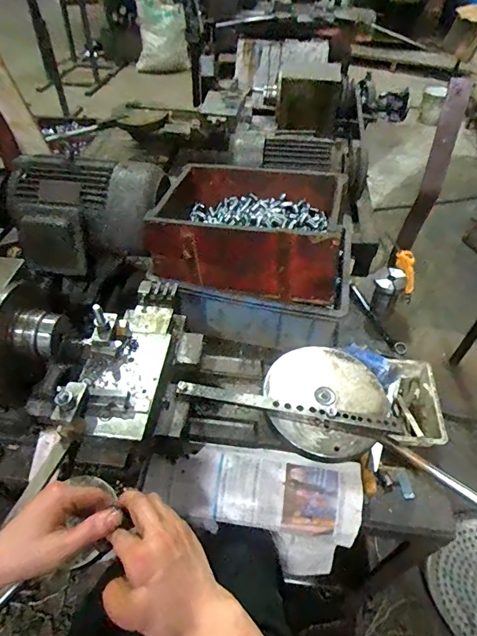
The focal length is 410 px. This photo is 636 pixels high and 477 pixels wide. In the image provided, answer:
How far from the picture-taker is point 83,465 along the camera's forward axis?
54.2 cm

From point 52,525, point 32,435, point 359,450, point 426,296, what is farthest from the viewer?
point 426,296

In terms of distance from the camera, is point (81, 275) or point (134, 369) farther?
point (81, 275)

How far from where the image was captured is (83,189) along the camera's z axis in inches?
31.35

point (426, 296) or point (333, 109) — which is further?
point (426, 296)

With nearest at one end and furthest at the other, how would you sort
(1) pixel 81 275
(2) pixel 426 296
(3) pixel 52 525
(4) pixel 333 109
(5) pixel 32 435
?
(3) pixel 52 525, (5) pixel 32 435, (1) pixel 81 275, (4) pixel 333 109, (2) pixel 426 296

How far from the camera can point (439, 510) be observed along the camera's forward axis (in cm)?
65.5

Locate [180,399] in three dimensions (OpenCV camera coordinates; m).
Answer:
(-0.088, 0.124, 0.618)

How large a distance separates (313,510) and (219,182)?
2.225ft

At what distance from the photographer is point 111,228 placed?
32.38 inches

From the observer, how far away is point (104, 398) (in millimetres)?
544

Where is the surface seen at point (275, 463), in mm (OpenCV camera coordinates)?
(60, 237, 663)

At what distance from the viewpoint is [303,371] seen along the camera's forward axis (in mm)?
669

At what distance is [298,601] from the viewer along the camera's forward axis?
1120 millimetres

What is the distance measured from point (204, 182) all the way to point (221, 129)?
0.455m

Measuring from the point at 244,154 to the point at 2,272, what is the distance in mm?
656

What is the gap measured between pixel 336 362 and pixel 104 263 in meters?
0.520

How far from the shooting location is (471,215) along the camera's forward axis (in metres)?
2.276

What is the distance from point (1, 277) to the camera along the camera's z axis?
570mm

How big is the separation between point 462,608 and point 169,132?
1.710m

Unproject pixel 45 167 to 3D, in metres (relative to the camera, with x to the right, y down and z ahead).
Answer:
(-0.375, -0.292, 0.791)

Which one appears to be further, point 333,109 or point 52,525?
point 333,109

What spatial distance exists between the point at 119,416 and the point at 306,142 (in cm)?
83.5
